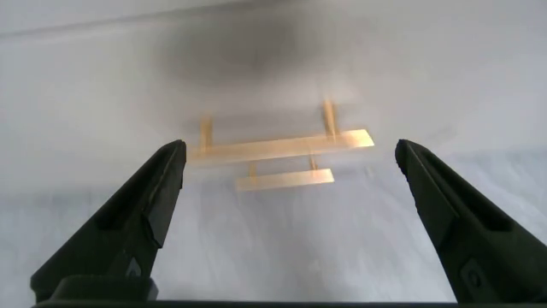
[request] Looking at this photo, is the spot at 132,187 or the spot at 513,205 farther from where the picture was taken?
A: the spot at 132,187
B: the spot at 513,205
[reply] B
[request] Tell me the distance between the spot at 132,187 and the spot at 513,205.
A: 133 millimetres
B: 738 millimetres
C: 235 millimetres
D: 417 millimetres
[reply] B
